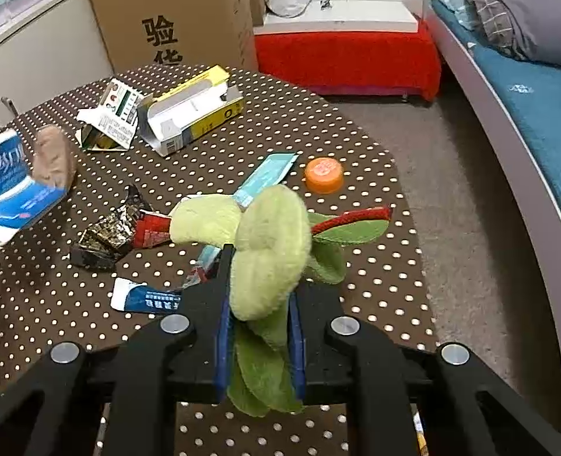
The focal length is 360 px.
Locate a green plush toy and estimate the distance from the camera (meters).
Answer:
(267, 251), 0.093 meters

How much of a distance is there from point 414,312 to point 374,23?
1367 millimetres

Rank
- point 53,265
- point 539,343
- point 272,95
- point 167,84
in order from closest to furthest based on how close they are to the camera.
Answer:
point 53,265, point 272,95, point 167,84, point 539,343

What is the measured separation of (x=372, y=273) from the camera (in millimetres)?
225

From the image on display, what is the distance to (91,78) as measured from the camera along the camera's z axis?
96.1 cm

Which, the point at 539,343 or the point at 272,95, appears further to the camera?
the point at 539,343

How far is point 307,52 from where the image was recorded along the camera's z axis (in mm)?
1310

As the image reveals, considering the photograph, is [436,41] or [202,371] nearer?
[202,371]

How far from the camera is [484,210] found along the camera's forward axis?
1.090 meters

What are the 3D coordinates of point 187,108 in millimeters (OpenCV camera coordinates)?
(-83, -105, 301)

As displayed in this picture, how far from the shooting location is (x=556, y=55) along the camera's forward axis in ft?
2.743

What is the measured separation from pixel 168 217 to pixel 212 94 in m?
0.131

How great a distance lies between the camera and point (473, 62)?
0.968 meters

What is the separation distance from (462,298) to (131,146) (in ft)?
3.056

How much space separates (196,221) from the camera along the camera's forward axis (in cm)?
14.0

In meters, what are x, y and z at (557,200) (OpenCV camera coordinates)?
(0.582, -0.028, 0.591)

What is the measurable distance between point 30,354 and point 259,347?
0.646 ft

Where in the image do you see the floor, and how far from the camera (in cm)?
(463, 186), 116.1 cm

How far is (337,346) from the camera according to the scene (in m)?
0.081
